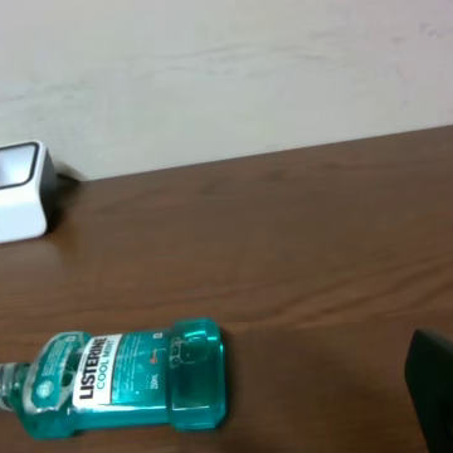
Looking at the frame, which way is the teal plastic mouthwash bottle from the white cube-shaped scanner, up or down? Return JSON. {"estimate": "down"}
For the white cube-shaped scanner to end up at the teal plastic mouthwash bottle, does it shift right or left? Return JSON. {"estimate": "right"}
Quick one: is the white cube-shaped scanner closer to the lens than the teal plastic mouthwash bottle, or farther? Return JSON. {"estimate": "farther"}
